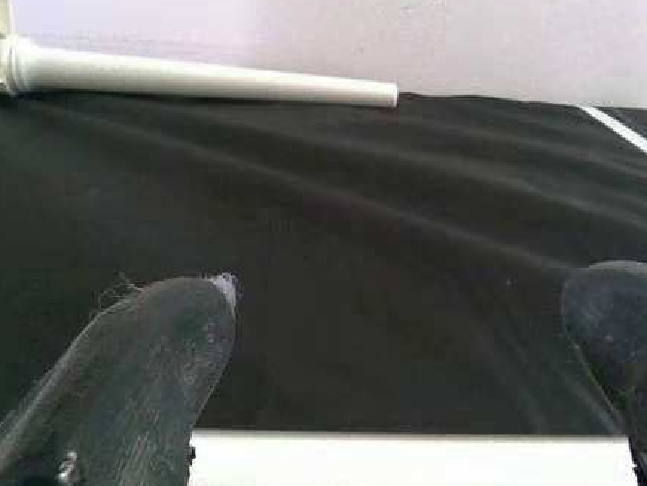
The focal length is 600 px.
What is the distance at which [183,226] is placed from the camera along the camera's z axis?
1.200 ft

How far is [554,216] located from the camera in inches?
17.16

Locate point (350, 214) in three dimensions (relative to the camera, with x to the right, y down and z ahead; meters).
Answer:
(0.018, -0.019, 0.397)

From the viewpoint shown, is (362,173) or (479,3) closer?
(362,173)

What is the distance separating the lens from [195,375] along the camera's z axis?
3.24 inches

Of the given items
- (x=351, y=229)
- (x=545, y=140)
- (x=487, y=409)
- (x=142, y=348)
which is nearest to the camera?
(x=142, y=348)

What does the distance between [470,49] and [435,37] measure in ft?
0.143

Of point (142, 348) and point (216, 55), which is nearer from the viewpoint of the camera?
point (142, 348)

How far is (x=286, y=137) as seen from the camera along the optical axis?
1.715 ft

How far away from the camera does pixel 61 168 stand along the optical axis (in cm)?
42.5

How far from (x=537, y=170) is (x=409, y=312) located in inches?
10.66

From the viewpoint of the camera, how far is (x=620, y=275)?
0.089 meters

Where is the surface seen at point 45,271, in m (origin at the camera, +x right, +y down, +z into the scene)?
(-0.140, 0.014, 0.311)

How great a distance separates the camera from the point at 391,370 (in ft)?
0.878

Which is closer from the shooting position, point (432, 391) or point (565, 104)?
point (432, 391)

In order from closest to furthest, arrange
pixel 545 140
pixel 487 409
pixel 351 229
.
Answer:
pixel 487 409 < pixel 351 229 < pixel 545 140

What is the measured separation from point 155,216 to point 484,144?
0.318m

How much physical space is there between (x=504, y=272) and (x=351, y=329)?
11.4cm

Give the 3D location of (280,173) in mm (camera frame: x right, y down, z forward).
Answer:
(-32, -52, 450)

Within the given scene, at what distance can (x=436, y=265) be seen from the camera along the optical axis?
1.151 feet

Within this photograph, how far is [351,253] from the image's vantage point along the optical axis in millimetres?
354

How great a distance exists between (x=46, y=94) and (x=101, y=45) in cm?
10.5

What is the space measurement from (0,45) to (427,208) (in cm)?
39.3
